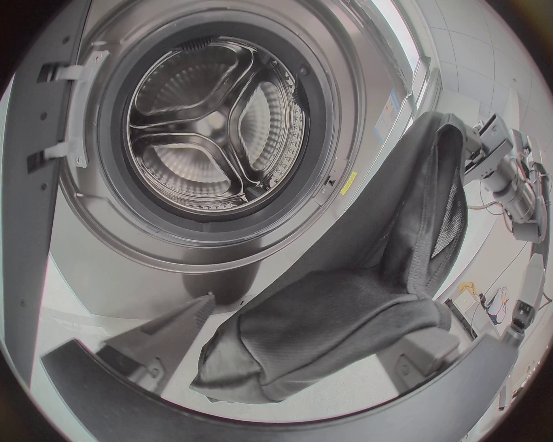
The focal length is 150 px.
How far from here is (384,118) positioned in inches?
9.04

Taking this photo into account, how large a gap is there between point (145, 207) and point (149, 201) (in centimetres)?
3.3

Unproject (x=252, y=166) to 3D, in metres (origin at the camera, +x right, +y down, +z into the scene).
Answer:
(-0.081, -0.189, 0.505)

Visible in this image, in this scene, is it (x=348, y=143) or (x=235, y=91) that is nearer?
(x=348, y=143)

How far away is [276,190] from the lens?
12.33 inches

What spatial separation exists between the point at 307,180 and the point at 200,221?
0.672 ft

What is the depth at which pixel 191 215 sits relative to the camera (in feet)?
0.81

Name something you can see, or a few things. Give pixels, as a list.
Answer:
- black garment [346,310]

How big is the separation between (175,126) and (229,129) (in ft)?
0.51

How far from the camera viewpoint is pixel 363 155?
10.53 inches

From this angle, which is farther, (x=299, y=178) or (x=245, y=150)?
(x=245, y=150)

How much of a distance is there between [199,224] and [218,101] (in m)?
0.34

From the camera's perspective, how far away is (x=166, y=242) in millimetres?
194

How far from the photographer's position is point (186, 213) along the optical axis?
241 mm

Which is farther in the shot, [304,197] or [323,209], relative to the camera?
[323,209]

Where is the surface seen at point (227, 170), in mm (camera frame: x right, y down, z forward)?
(-158, -163, 462)

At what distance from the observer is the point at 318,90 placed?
164 millimetres

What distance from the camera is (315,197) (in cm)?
28.4
